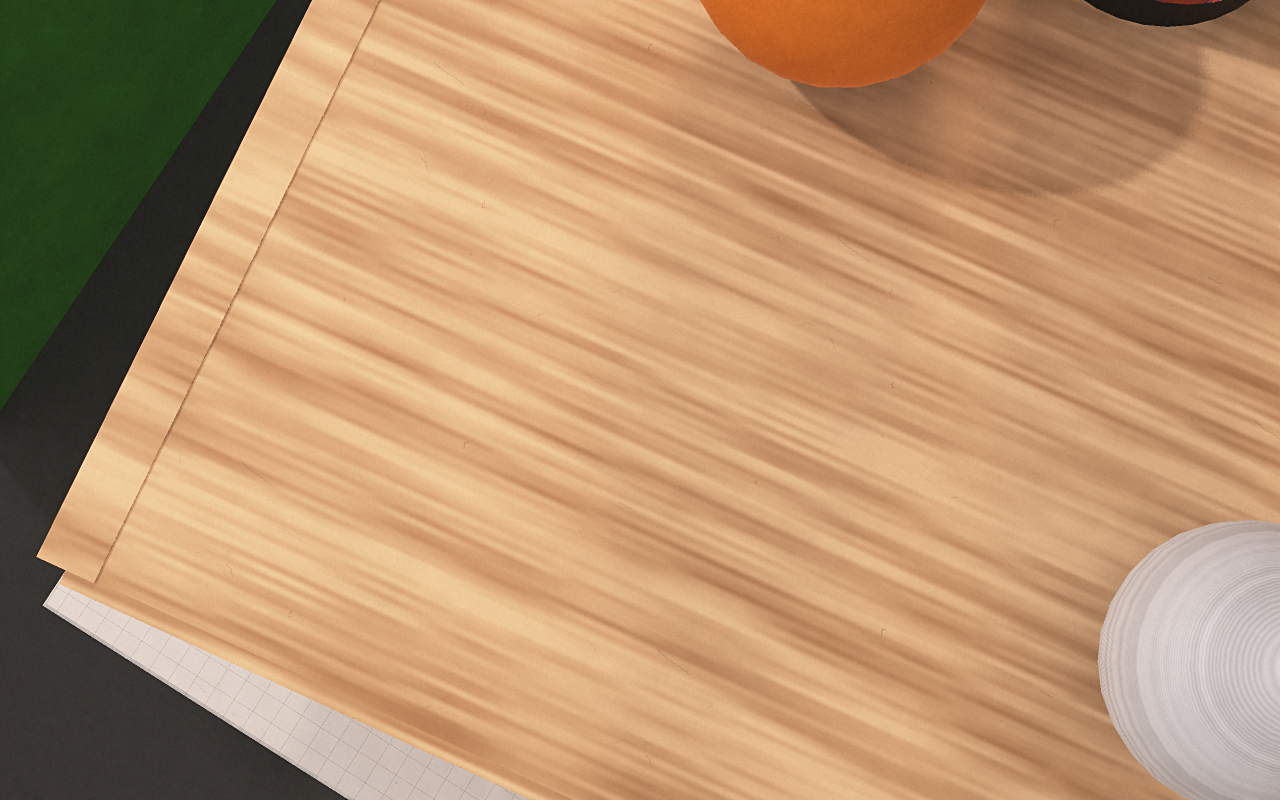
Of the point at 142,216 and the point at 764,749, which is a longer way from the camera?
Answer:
the point at 142,216
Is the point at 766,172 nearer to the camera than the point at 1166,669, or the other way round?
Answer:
the point at 1166,669
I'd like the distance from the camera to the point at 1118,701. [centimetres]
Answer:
34.9 centimeters
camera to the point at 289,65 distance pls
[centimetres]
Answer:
40.3 centimeters
